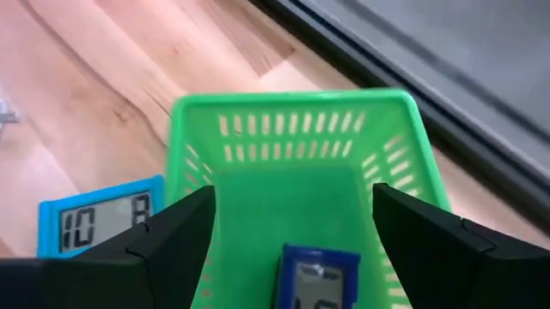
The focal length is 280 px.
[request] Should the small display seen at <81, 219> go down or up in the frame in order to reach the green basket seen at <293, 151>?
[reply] up
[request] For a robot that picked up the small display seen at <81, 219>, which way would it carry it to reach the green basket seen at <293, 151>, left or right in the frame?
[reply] right
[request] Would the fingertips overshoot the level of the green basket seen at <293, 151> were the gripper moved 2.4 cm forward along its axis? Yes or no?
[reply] no
